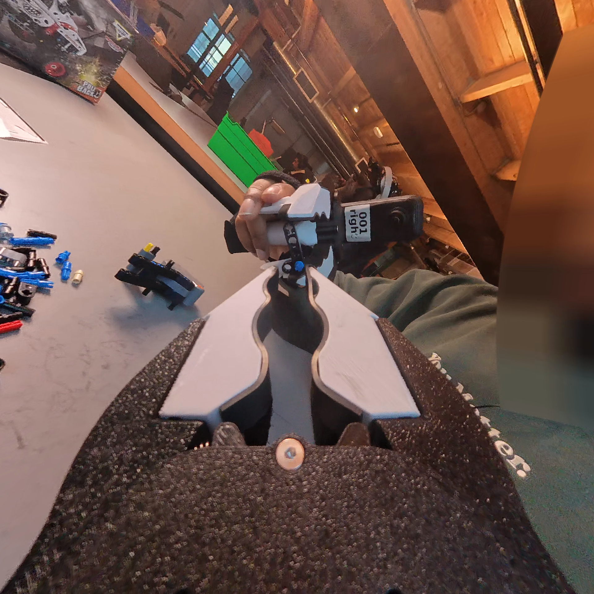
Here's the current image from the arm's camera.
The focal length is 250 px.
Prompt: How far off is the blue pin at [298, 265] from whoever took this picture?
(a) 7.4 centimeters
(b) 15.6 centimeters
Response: (b)

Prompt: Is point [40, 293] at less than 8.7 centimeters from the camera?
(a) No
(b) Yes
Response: (a)

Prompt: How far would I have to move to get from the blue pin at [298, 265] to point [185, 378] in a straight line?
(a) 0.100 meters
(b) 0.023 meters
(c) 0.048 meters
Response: (a)

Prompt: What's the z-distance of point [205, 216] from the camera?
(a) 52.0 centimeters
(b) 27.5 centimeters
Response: (a)

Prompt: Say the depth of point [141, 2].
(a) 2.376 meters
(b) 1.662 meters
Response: (a)

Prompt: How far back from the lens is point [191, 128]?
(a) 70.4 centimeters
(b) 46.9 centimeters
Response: (a)

